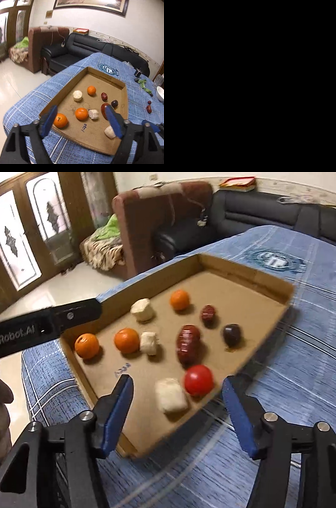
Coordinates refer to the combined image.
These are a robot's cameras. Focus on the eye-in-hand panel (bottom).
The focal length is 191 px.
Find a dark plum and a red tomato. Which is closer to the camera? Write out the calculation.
Dark plum: pixel (231, 333), depth ≈ 21.6 cm
Red tomato: pixel (198, 380), depth ≈ 16.9 cm
Comparison: 16.9 < 21.6
Closer: red tomato
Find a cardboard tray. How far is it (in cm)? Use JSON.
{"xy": [260, 276], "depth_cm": 28.0}
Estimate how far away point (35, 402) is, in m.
0.18
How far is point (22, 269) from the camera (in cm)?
218.0
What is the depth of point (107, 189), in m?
2.48
